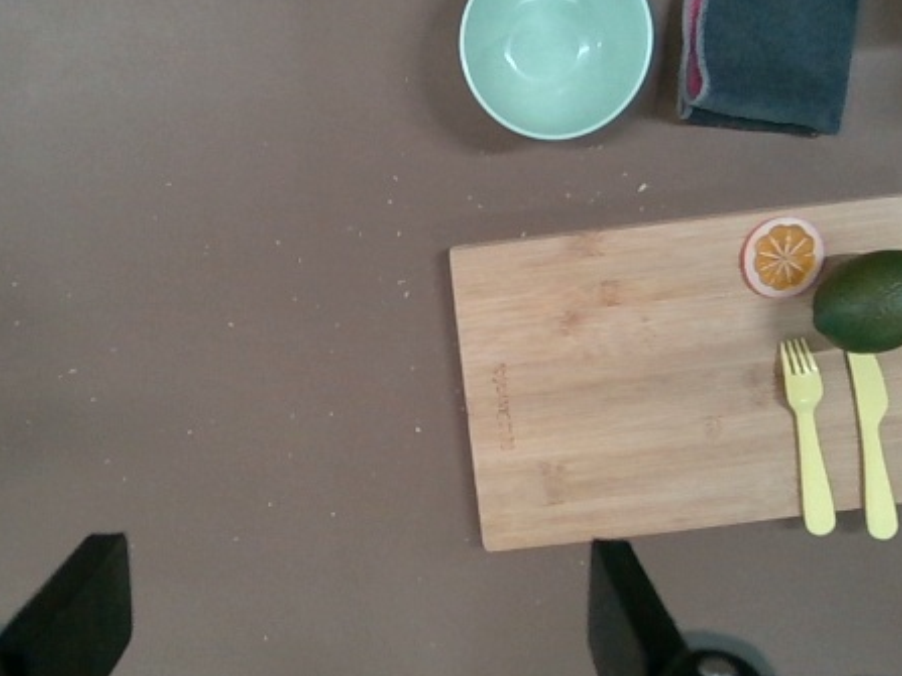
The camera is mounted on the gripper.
offset to the blue bowl at (x=555, y=33), gripper frame ... Right by 106 millimeters; up by 178 millimeters; forward by 380 millimeters.
the cutting board at (x=630, y=416) side relative to gripper (left/right) ... Right.
remaining stroke from the fingertips to the cutting board at (x=630, y=416) ... 403 millimeters.
